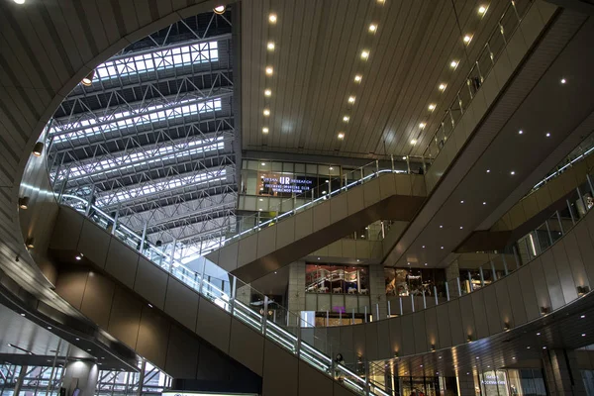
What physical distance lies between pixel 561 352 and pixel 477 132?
11094 millimetres

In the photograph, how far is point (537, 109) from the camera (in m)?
12.1

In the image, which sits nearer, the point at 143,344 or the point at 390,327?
the point at 143,344

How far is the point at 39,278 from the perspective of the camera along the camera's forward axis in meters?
11.3

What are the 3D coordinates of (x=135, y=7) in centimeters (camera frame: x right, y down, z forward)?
(-201, -237, 506)

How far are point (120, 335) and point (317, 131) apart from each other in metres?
15.9

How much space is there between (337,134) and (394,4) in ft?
31.5

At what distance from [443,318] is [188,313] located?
10.7 meters

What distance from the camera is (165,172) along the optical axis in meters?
37.4

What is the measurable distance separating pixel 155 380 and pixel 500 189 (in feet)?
96.0

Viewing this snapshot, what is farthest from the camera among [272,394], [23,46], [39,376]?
[39,376]

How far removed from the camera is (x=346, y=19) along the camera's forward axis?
16438 mm

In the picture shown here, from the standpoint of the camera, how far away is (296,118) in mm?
23062

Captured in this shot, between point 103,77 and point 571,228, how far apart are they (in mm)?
25295

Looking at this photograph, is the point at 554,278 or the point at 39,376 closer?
the point at 554,278

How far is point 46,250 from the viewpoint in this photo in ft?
35.8

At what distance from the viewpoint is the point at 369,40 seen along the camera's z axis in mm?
17500

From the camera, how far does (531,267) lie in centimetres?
1301

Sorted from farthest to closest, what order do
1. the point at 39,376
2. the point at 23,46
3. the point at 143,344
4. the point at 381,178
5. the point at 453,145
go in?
the point at 39,376, the point at 381,178, the point at 453,145, the point at 143,344, the point at 23,46

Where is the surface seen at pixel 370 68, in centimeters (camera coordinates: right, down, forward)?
(346, -607, 1914)

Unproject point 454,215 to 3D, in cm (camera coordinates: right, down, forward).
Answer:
(724, 79, 1869)

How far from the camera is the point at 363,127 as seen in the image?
23.8 meters
